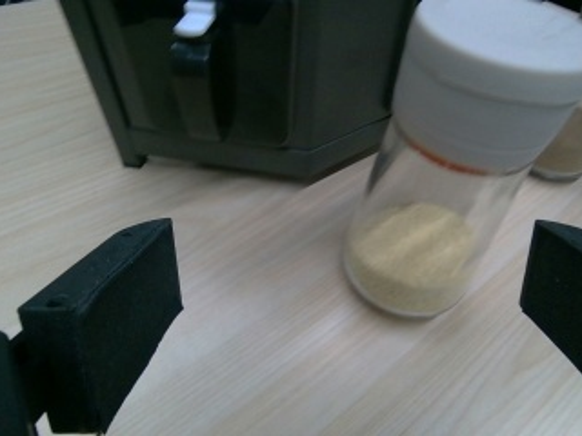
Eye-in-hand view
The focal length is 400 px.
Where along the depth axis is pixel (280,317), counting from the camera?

14.4 cm.

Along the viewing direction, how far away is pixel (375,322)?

14.4 cm.

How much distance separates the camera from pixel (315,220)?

17.7 cm.

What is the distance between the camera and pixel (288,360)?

13.3 cm.

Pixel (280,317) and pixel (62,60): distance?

22.7 cm.

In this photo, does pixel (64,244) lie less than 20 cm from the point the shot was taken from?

Yes.

